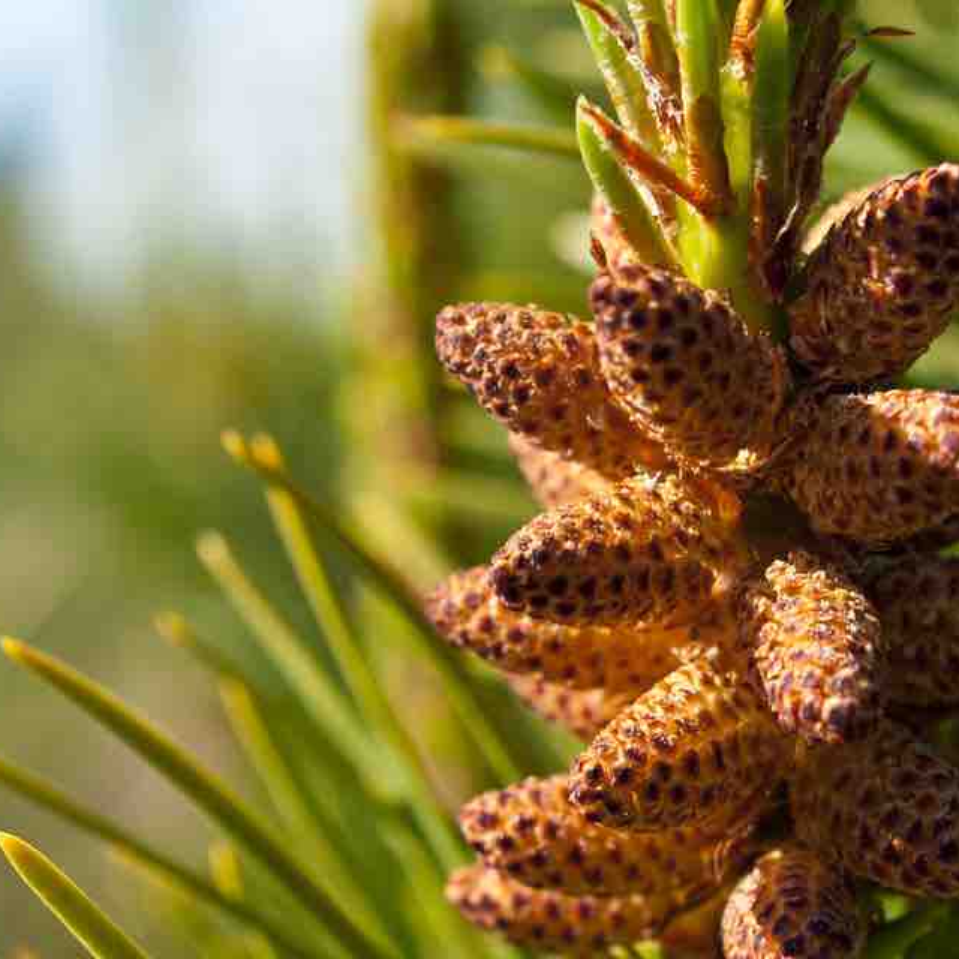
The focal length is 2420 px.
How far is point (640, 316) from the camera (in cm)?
9.6
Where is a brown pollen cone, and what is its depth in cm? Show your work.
Location: (583, 845)
Opposite edges: (460, 821), (724, 877)
Size in pixels = √((724 - 460)² + (877 - 821)²) = 270 px
True size ≈ 1.2 cm
Distance = focal length · true size / size in pixels = 2420 · 1.2 / 270 = 10.8 cm
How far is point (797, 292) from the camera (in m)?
0.11
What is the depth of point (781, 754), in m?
0.11
